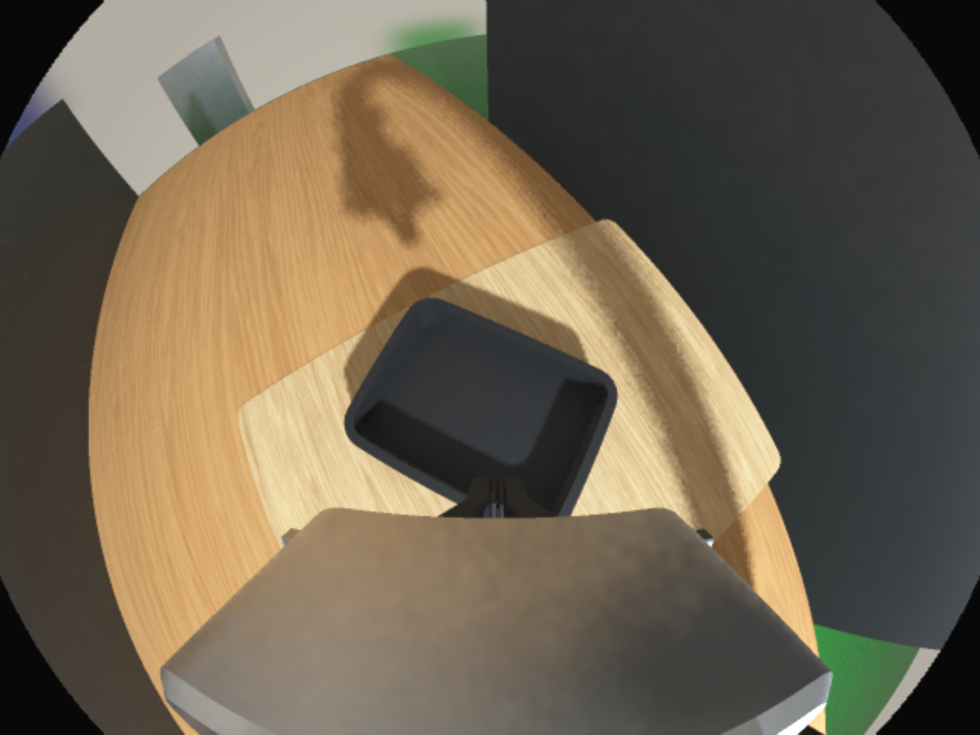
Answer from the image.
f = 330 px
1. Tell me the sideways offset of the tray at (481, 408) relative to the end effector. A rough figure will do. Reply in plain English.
The lateral shift required before the jaws line up with the tray is 13 millimetres left.
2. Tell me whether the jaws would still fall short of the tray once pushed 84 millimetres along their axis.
yep
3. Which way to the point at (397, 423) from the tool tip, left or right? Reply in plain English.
From the hand's current position, the point at (397, 423) is to the left.
